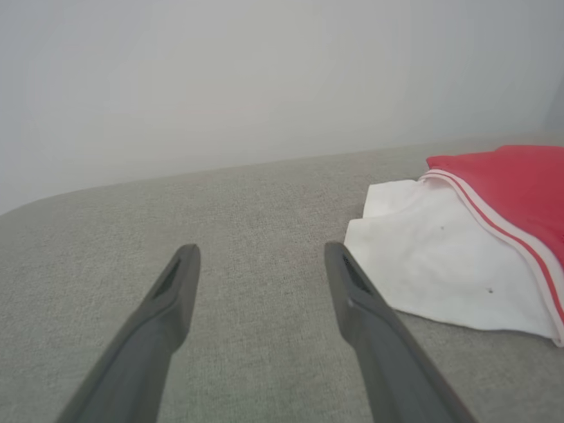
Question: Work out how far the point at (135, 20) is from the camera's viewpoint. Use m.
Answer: Along the camera's viewing axis, the point at (135, 20) is 0.404 m out.

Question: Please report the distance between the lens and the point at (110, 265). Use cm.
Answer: Looking through the camera, the point at (110, 265) is about 24.6 cm away.

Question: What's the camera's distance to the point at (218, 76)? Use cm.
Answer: The estimated depth of the point at (218, 76) from the camera is 47.1 cm.

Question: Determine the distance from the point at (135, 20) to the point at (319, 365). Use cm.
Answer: The vector from the point at (135, 20) to the point at (319, 365) has a length of 46.6 cm.

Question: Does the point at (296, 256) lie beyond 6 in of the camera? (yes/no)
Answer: yes

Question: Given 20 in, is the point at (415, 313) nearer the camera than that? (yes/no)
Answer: yes

